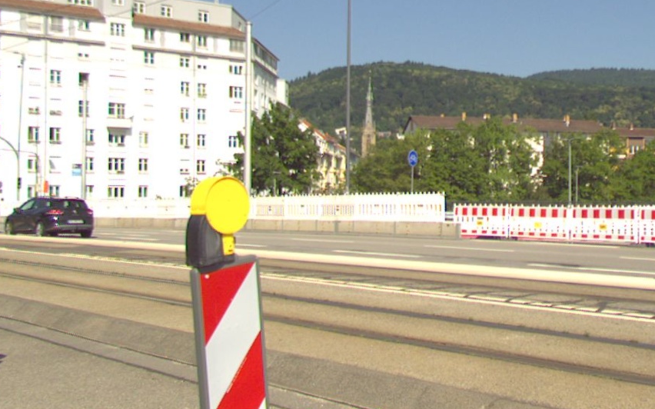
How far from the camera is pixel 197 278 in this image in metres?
11.5

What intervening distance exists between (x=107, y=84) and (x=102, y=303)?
7815 centimetres

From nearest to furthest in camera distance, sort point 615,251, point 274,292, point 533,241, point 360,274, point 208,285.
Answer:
point 274,292 < point 208,285 < point 360,274 < point 615,251 < point 533,241

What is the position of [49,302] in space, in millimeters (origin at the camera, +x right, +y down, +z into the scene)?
(-3092, 1065, 9292)

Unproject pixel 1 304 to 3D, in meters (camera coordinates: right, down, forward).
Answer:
(-3.73, 1.12, 9.62)

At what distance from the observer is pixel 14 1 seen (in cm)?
8176

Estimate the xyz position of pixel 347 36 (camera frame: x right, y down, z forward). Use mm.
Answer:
(930, -7042, 33059)

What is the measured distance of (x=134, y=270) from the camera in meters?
13.0

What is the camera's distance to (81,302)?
30.3 ft

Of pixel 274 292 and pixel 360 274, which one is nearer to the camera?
pixel 274 292

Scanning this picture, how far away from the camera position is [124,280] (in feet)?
38.4

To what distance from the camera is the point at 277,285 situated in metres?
10.4

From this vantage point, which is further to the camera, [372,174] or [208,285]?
[372,174]

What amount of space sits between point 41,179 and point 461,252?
227 ft

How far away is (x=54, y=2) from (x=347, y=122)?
60.5 meters

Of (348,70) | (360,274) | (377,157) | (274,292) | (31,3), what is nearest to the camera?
(274,292)

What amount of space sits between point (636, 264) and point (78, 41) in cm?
7613

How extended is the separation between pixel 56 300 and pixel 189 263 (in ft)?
17.2

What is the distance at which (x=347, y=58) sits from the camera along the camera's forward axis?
33078 millimetres

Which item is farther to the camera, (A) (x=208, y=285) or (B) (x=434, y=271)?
(B) (x=434, y=271)

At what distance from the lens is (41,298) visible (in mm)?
9591

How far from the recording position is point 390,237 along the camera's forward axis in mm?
26506

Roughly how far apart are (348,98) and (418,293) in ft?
80.2
